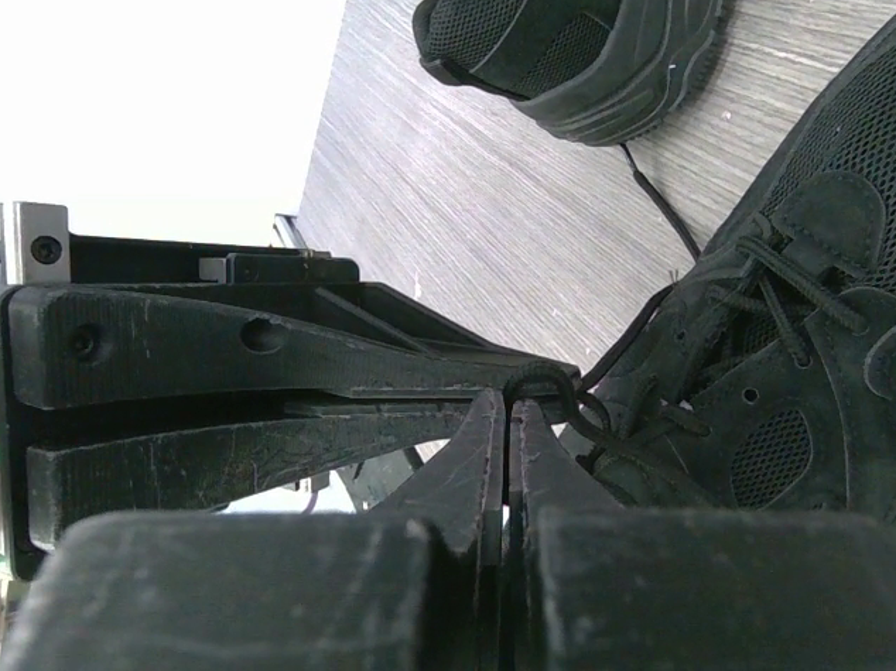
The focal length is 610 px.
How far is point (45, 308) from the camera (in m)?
0.111
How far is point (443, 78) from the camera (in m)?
0.248
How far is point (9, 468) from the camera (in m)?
0.117
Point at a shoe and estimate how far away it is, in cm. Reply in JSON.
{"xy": [595, 57], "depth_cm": 24.5}
